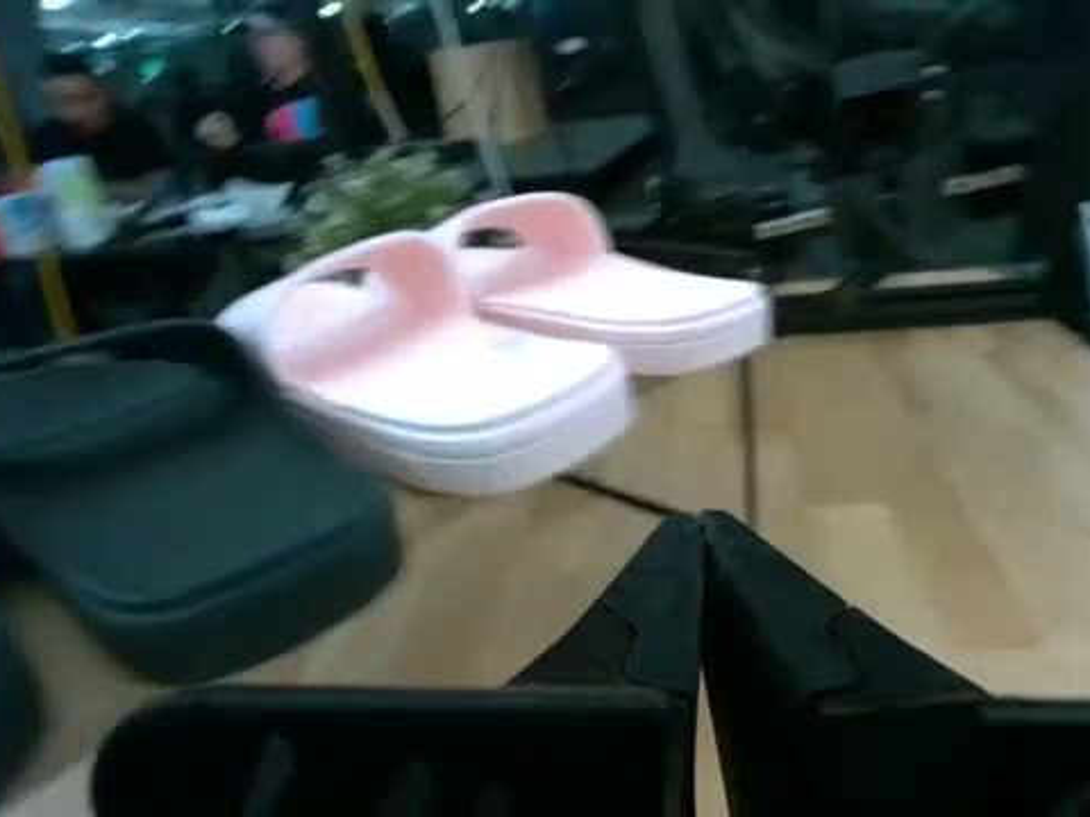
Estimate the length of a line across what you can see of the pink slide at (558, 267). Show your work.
Physical span ≈ 17.1 cm
Edges: (442, 224), (764, 344)
Apparent span = sqrt((764 - 442)^2 + (344 - 224)^2) = 344 px
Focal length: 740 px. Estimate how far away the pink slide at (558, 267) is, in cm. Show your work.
Depth = focal length * physical span / apparent span = 740 * 17.1 / 344 = 36.8 cm
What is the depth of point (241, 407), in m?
0.280
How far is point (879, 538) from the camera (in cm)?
47.1
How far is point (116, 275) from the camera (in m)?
2.200
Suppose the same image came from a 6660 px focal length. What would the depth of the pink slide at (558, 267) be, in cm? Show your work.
Depth = focal length * physical span / apparent span = 6660 * 17.1 / 344 = 331.1 cm
